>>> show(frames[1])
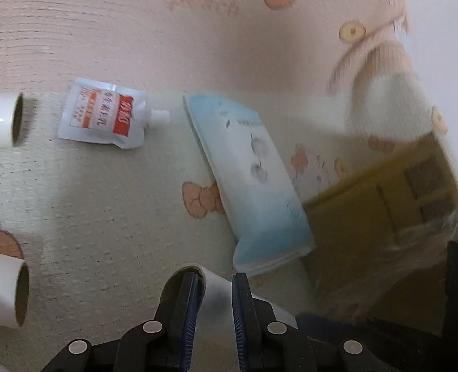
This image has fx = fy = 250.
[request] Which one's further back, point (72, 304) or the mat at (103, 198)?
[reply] mat at (103, 198)
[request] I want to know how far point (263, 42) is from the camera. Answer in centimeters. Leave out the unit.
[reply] 31.6
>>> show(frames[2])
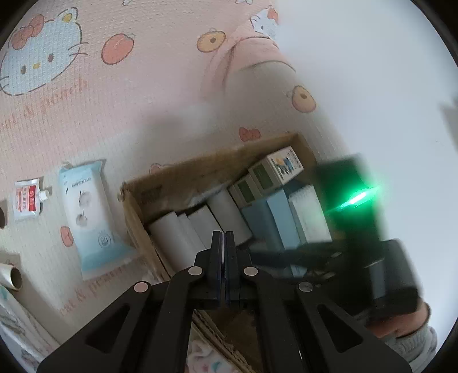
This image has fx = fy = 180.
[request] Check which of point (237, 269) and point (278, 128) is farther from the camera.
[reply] point (278, 128)
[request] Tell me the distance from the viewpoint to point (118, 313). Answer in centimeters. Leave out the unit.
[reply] 4.9
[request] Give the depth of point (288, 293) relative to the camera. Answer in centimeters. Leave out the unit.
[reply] 6.7
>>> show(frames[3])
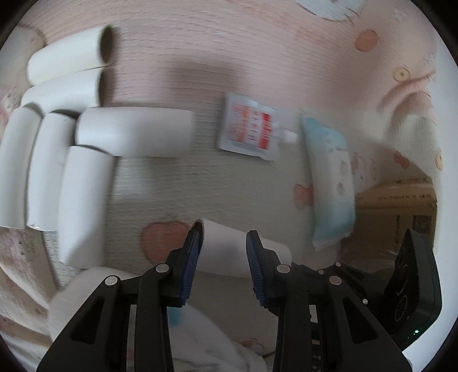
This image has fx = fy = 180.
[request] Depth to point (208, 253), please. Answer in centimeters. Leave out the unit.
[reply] 12.3
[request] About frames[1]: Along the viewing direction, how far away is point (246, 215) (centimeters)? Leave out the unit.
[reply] 20.5
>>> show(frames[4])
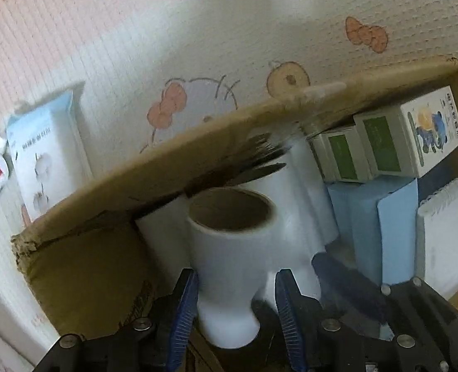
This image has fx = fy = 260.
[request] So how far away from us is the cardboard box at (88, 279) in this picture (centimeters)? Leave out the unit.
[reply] 10.2
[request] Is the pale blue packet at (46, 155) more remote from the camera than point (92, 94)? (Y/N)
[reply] N.
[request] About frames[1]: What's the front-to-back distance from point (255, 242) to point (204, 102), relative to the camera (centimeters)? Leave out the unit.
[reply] 5.0
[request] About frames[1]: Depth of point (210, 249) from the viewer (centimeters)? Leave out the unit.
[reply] 20.5
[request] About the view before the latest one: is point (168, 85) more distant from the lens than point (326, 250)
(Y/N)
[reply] N.
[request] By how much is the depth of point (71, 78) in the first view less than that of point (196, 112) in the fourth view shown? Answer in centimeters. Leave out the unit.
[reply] 8.2
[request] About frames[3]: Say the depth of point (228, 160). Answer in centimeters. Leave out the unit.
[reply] 17.8
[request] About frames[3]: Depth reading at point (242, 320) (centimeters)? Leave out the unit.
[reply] 19.0
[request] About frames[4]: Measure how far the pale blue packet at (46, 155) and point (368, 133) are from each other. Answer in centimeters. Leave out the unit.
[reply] 26.8
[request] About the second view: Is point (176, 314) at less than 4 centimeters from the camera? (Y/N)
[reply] N.
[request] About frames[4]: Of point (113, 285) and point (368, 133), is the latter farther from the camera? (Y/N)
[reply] Y.
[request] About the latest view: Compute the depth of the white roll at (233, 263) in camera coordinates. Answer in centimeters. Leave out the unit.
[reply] 11.0
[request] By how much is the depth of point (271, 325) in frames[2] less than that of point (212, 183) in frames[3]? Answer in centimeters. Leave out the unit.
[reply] 12.5
